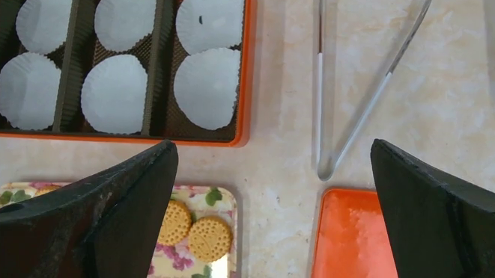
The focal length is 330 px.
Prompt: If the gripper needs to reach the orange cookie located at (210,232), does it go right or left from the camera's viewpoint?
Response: left

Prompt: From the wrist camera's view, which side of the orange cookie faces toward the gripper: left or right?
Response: right

